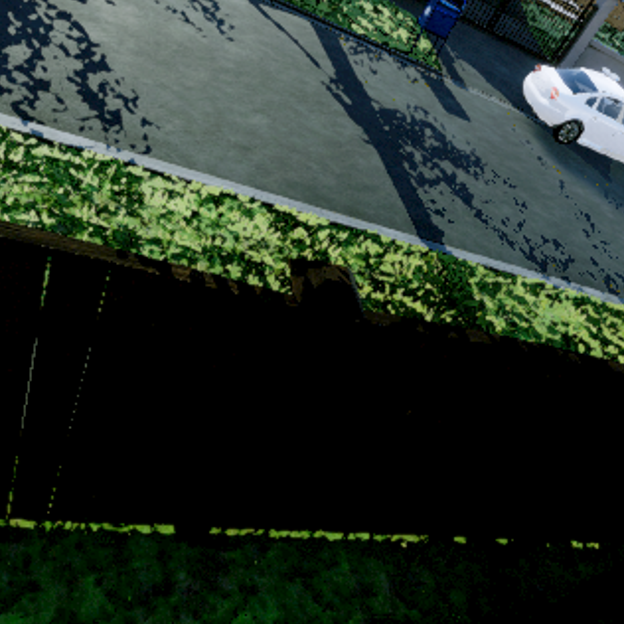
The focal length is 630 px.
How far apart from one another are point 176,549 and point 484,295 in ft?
20.1

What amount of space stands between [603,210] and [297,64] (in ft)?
23.7

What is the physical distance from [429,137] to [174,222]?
6641 mm

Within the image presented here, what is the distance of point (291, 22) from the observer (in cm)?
1326

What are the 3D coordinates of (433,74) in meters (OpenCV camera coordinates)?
(2.86, -5.36, 15.07)

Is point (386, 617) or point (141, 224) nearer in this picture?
point (386, 617)

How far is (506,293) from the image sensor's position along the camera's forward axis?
9.41 metres

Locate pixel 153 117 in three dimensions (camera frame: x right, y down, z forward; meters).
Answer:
(-2.02, -2.46, 8.74)

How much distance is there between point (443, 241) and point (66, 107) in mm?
5404

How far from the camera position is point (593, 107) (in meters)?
15.2

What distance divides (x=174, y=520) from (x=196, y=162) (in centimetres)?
521

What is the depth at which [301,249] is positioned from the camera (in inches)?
315

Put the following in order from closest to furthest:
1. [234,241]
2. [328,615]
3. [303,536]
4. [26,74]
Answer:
1. [328,615]
2. [303,536]
3. [234,241]
4. [26,74]

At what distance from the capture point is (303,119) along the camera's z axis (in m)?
10.6

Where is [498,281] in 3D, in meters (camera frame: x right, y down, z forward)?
(2.84, -0.42, 9.42)

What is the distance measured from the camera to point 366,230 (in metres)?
8.85

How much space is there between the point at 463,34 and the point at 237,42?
8906 millimetres

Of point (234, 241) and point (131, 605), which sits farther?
point (234, 241)

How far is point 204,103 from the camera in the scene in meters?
9.56

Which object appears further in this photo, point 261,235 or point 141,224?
point 261,235

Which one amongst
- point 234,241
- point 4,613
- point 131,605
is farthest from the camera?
point 234,241

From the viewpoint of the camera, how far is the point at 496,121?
48.2 ft

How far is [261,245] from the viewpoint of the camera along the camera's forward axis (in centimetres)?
760
